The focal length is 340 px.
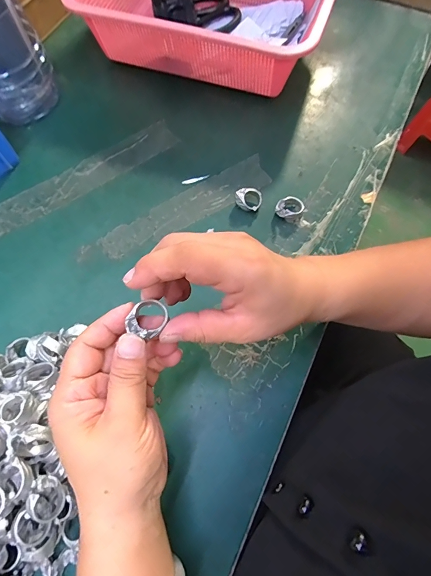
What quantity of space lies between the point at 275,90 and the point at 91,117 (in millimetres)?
232

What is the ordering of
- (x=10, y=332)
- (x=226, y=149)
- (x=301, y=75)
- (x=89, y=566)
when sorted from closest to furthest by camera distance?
(x=89, y=566)
(x=10, y=332)
(x=226, y=149)
(x=301, y=75)

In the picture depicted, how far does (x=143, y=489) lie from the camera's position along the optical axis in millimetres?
189

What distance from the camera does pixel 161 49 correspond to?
0.399 meters

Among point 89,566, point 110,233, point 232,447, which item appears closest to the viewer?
point 89,566

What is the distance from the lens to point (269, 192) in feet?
1.233

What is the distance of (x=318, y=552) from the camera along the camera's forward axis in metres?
0.174

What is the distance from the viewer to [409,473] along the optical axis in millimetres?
169

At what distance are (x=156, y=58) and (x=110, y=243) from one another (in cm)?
24.6

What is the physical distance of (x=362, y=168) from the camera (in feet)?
1.280

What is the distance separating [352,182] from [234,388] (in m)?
0.264

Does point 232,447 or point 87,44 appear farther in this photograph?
point 87,44

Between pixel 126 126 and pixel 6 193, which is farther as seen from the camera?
pixel 126 126

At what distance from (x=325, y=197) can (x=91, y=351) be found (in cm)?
29.7

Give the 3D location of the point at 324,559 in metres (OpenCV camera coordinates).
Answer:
(0.054, 0.135, 0.168)

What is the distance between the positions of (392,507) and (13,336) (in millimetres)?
322

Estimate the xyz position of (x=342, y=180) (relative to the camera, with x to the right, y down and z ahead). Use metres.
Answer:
(0.144, -0.122, 0.383)

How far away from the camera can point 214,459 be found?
28.1cm

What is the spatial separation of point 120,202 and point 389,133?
33.0 centimetres

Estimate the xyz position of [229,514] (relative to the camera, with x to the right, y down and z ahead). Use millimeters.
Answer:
(11, 178, 265)

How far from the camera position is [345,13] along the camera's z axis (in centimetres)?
48.8

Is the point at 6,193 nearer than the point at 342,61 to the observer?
Yes

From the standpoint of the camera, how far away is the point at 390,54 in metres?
0.464
